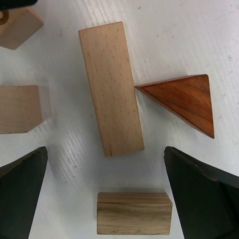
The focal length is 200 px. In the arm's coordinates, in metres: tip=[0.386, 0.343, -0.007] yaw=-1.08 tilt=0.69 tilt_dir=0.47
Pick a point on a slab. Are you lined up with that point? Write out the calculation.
Slab: pixel (111, 89)
Spot straight below the gripper: (106, 146)
Offset right in the picture ≈ 0.003 m
Offset up in the picture ≈ 0.042 m
Picture right, in the arm's axes = (cos(yaw), sin(yaw)) = (cos(-1.08), sin(-1.08)) = (0.471, -0.882)
Picture up, in the arm's axes = (-sin(yaw), cos(yaw)) = (0.882, 0.471)
Move = offset right × picture right + offset up × picture up = 0.003 × (0.471, -0.882) + 0.042 × (0.882, 0.471) = (0.038, 0.017) m
New position = tip + move = (0.386, 0.343) + (0.038, 0.017) = (0.424, 0.360) m
Length of the move = √(0.038² + 0.017²) = 0.042 m
Lined up (within 0.02 m)? 0.042 ≥ 0.02, so no
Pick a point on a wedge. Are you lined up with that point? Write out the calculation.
Wedge: pixel (184, 102)
Spot straight below the gripper: (106, 146)
Offset right in the picture ≈ 0.048 m
Offset up in the picture ≈ 0.034 m
Picture right, in the arm's axes = (cos(yaw), sin(yaw)) = (cos(-1.08), sin(-1.08)) = (0.471, -0.882)
Picture up, in the arm's axes = (-sin(yaw), cos(yaw)) = (0.882, 0.471)
Move = offset right × picture right + offset up × picture up = 0.048 × (0.471, -0.882) + 0.034 × (0.882, 0.471) = (0.053, -0.026) m
New position = tip + move = (0.386, 0.343) + (0.053, -0.026) = (0.439, 0.317) m
Length of the move = √(0.053² + (-0.026)²) = 0.059 m
Lined up (within 0.02 m)? 0.059 ≥ 0.02, so no
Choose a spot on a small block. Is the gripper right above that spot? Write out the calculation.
Small block: pixel (133, 212)
Spot straight below the gripper: (106, 146)
Offset right in the picture ≈ 0.020 m
Offset up in the picture ≈ -0.053 m
Picture right, in the arm's axes = (cos(yaw), sin(yaw)) = (cos(-1.08), sin(-1.08)) = (0.471, -0.882)
Picture up, in the arm's axes = (-sin(yaw), cos(yaw)) = (0.882, 0.471)
Move = offset right × picture right + offset up × picture up = 0.020 × (0.471, -0.882) + (-0.053) × (0.882, 0.471) = (-0.037, -0.043) m
New position = tip + move = (0.386, 0.343) + (-0.037, -0.043) = (0.349, 0.300) m
Length of the move = √((-0.037)² + (-0.043)²) = 0.057 m
Lined up (within 0.02 m)? 0.057 ≥ 0.02, so no
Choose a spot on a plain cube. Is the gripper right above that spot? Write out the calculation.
Plain cube: pixel (7, 110)
Spot straight below the gripper: (106, 146)
Offset right in the picture ≈ -0.062 m
Offset up in the picture ≈ 0.030 m
Picture right, in the arm's axes = (cos(yaw), sin(yaw)) = (cos(-1.08), sin(-1.08)) = (0.471, -0.882)
Picture up, in the arm's axes = (-sin(yaw), cos(yaw)) = (0.882, 0.471)
Move = offset right × picture right + offset up × picture up = -0.062 × (0.471, -0.882) + 0.030 × (0.882, 0.471) = (-0.003, 0.069) m
New position = tip + move = (0.386, 0.343) + (-0.003, 0.069) = (0.383, 0.412) m
Length of the move = √((-0.003)² + 0.069²) = 0.069 m
Lined up (within 0.02 m)? 0.069 ≥ 0.02, so no
